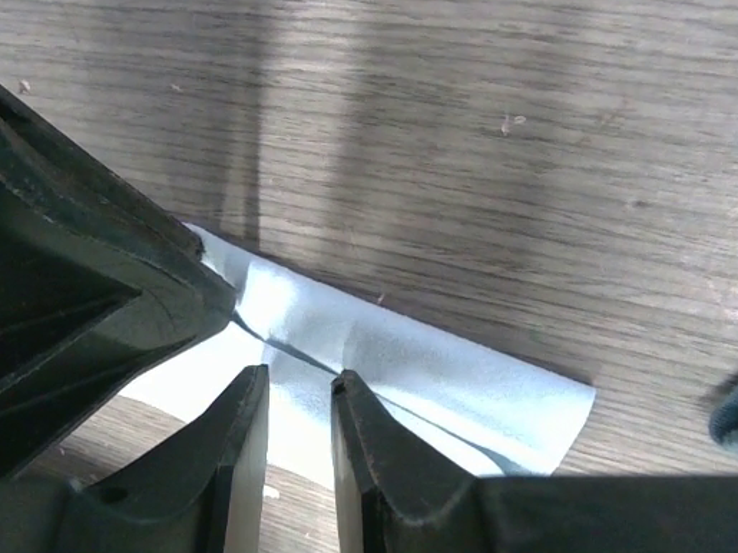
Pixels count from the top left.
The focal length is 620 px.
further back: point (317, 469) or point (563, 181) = point (317, 469)
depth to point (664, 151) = 0.113 m
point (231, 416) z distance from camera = 0.106 m
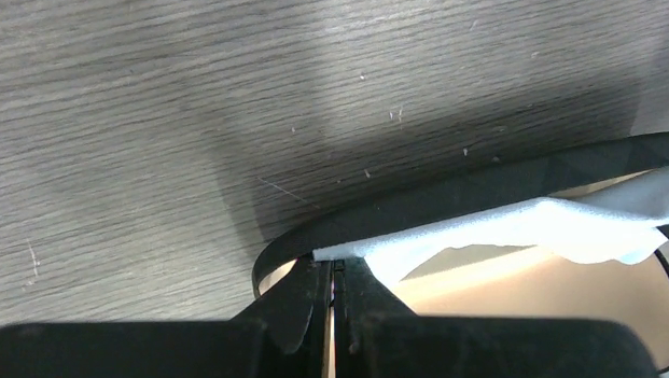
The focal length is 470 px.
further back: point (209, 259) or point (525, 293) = point (525, 293)
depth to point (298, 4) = 0.107 m
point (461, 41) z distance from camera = 0.126 m
